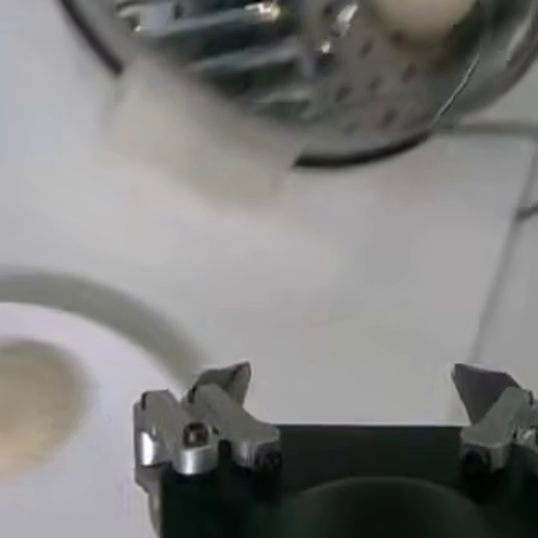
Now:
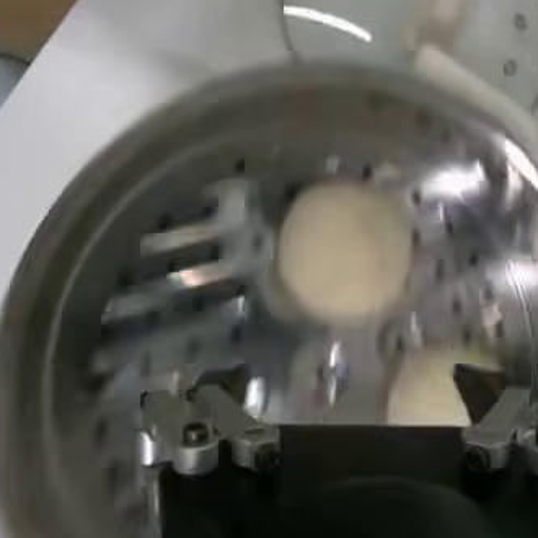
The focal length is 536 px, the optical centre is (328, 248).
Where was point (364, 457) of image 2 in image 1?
on the gripper
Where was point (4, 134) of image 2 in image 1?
out of view
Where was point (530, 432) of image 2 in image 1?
on the gripper
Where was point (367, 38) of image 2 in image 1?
out of view
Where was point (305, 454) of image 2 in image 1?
on the gripper
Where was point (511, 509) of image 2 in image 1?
on the gripper
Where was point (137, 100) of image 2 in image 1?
out of view
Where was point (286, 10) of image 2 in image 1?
out of view
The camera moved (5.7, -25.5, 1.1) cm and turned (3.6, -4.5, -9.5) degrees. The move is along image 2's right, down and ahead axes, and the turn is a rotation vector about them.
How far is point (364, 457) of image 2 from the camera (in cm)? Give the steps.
Match in image 1: it moves with the camera, so can't triangulate
Depth ≈ 14.9 cm
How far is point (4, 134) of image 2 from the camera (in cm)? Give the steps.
Match in image 1: out of view, so can't triangulate
Depth ≈ 41.8 cm
